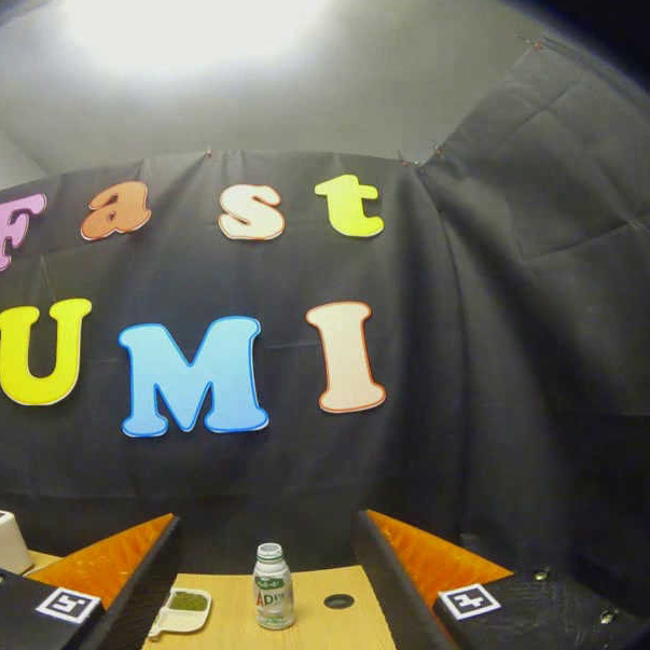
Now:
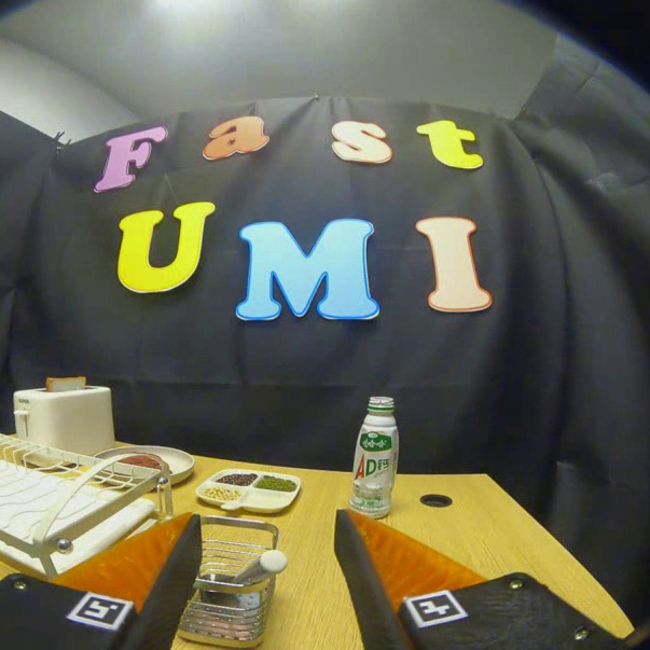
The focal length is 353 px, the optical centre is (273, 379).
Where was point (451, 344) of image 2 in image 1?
[344, 443]
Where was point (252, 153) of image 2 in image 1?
[132, 233]
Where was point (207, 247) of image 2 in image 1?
[86, 354]
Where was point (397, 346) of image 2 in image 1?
[289, 451]
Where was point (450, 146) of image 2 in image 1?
[349, 208]
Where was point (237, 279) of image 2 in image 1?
[121, 391]
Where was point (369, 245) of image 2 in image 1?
[255, 346]
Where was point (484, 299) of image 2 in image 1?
[377, 394]
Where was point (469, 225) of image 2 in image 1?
[363, 310]
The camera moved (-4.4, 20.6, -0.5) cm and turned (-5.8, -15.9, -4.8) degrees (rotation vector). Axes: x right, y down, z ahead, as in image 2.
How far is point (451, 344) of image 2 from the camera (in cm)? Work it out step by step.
Same point in image 1: (344, 443)
Lens distortion: too large to triangulate
Estimated depth ≈ 74.0 cm
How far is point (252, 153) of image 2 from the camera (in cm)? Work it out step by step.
Same point in image 1: (132, 233)
Lens distortion: too large to triangulate
Estimated depth ≈ 82.7 cm
